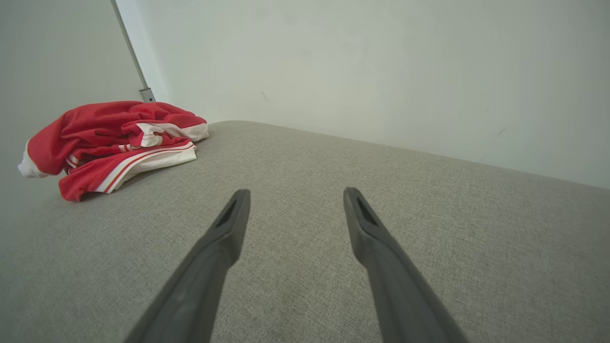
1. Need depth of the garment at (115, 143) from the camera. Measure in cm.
34.0 centimetres.
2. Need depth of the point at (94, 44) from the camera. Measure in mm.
773 millimetres.
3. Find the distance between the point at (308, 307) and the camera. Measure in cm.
15.7 centimetres.
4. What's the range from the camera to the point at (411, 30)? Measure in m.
0.414 metres.
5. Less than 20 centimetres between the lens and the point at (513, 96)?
No.
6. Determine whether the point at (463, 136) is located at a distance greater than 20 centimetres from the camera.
Yes.
